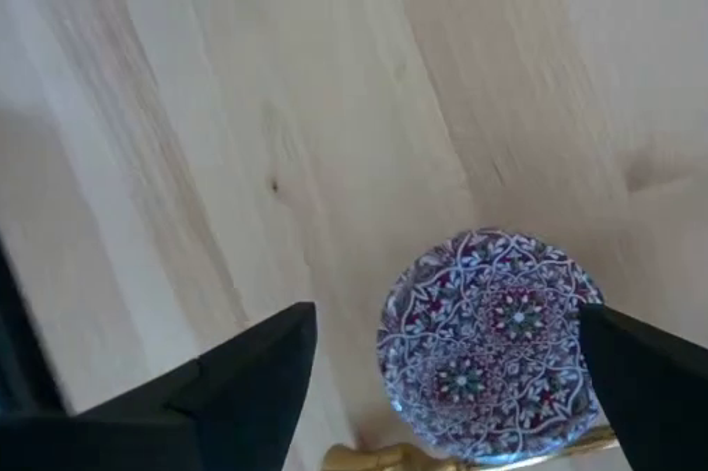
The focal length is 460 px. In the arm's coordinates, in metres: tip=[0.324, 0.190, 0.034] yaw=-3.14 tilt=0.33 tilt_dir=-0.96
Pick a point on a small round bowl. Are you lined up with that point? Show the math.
Small round bowl: pixel (496, 341)
Spot straight below the gripper: (458, 315)
Offset right in the image ≈ 0.010 m
Offset up in the image ≈ -0.007 m
Image right, in the arm's axes = (cos(yaw), sin(yaw)) = (cos(-3.14), sin(-3.14)) = (-1.000, -0.002)
Image up, in the arm's axes = (-sin(yaw), cos(yaw)) = (0.002, -1.000)
Move = offset right × image right + offset up × image up = 0.010 × (-1.000, -0.002) + (-0.007) × (0.002, -1.000) = (-0.010, 0.007) m
Goal = tip + move = (0.324, 0.190) + (-0.010, 0.007) = (0.314, 0.197) m
Distance to move = √((-0.010)² + 0.007²) = 0.012 m
Lined up (within 0.02 m)? 0.012 < 0.02, so yes
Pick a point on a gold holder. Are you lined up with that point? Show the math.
Gold holder: pixel (427, 466)
Spot straight below the gripper: (458, 315)
Offset right in the image ≈ -0.011 m
Offset up in the image ≈ -0.053 m
Image right, in the arm's axes = (cos(yaw), sin(yaw)) = (cos(-3.14), sin(-3.14)) = (-1.000, -0.002)
Image up, in the arm's axes = (-sin(yaw), cos(yaw)) = (0.002, -1.000)
Move = offset right × image right + offset up × image up = -0.011 × (-1.000, -0.002) + (-0.053) × (0.002, -1.000) = (0.011, 0.053) m
Goal = tip + move = (0.324, 0.190) + (0.011, 0.053) = (0.335, 0.243) m
Distance to move = √(0.011² + 0.053²) = 0.054 m
Lined up (within 0.02 m)? 0.054 ≥ 0.02, so no
